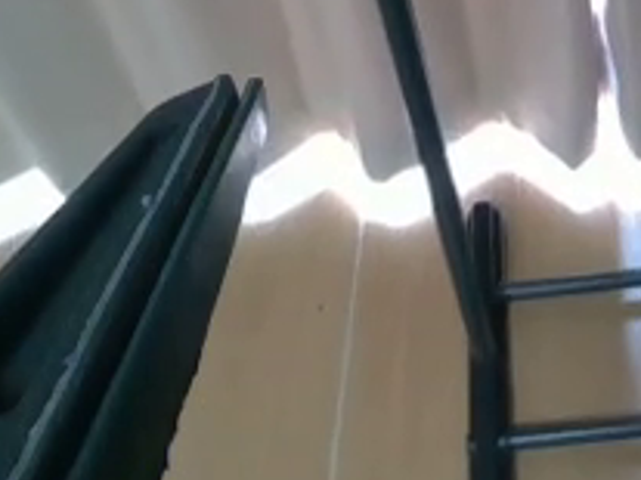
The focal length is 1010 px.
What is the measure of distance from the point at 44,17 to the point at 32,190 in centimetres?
25.9

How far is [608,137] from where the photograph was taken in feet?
3.44

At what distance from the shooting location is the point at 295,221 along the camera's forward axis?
1129 millimetres

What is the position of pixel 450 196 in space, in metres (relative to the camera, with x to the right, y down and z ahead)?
(0.102, -0.033, 0.784)

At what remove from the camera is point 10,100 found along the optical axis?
1.11 meters

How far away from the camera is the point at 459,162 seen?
41.86 inches

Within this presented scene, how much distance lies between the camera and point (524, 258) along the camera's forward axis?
3.460ft

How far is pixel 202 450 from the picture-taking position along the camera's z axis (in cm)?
100.4

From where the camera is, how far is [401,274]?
1053 millimetres

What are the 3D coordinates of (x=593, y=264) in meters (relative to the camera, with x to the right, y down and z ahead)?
(0.282, 0.028, 1.022)

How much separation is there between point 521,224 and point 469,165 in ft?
0.29

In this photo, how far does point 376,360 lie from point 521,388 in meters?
0.14

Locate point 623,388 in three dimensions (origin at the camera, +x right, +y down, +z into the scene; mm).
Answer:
(283, 141, 920)

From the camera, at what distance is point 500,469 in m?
0.89

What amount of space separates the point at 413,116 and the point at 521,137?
34.1 cm

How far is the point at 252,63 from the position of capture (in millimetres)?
1057
